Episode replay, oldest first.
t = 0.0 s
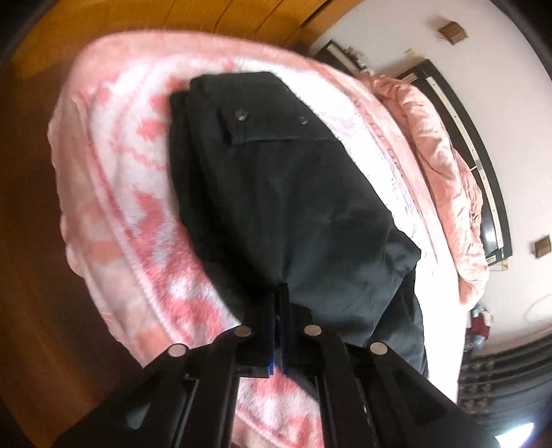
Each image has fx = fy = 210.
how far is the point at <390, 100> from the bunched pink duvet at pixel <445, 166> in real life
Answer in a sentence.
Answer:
The distance is about 0.441m.
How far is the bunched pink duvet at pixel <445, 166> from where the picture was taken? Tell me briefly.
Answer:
Close to 0.703m.
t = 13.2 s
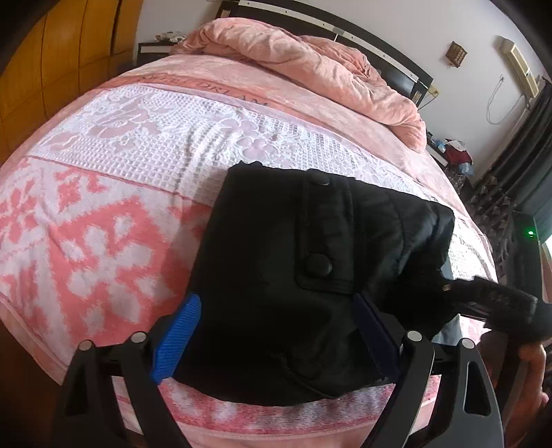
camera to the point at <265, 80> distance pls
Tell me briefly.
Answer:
0.644m from the camera.
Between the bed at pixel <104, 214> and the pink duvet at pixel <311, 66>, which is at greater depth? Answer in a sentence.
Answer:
The pink duvet is the more distant one.
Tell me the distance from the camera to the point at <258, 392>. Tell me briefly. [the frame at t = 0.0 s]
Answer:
About 0.132m.
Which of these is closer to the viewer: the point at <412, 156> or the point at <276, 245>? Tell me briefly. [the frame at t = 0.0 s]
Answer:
The point at <276, 245>, it seems.
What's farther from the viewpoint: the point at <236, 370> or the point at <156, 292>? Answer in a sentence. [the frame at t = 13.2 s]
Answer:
The point at <156, 292>, it's more distant.
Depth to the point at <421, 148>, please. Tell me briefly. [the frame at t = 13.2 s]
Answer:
Around 0.840m.
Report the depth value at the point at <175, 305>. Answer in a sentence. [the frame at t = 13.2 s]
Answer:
The point at <175, 305> sits about 0.171m away.
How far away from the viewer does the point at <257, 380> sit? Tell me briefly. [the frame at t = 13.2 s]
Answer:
Approximately 0.108m.
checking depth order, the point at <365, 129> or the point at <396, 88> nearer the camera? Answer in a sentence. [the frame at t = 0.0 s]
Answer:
The point at <365, 129> is the nearer one.
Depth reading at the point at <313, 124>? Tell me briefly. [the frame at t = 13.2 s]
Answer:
Close to 0.464m.
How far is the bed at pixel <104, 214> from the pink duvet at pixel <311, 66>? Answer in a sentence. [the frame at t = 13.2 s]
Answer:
It comes to 0.890m.
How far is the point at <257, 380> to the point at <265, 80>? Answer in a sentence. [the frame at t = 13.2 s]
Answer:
My estimate is 0.856m.
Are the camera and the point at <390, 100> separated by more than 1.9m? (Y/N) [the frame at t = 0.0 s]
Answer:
N.
